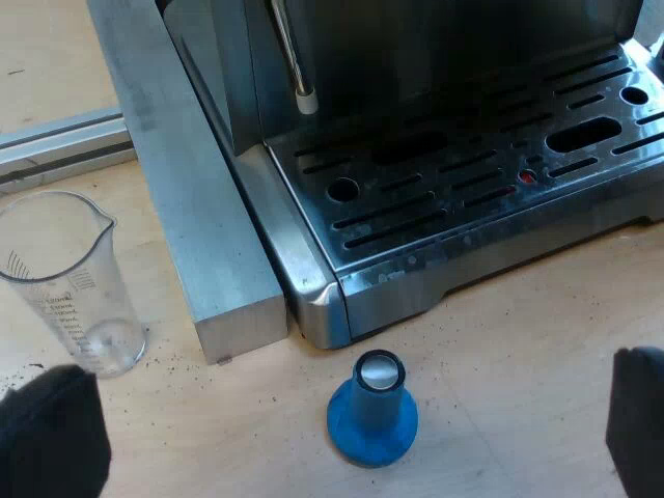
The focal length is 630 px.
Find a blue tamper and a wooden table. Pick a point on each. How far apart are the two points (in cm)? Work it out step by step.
Blue tamper: pixel (371, 413), depth ≈ 31.0 cm
Wooden table: pixel (519, 342), depth ≈ 39.0 cm
Offset across the image ≈ 9.8 cm
Depth offset = 39.0 − 31.0 = 8.0 cm
Distance = √(offset across the image² + depth offset²) = √(9.8² + 8.0²) = 12.7 cm
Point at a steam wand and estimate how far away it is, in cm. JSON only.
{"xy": [296, 62], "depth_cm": 36.0}
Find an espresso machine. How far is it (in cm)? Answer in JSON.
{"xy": [311, 280], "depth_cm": 34.4}
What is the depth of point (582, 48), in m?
0.465
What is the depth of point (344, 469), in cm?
34.1
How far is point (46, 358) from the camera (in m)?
0.373
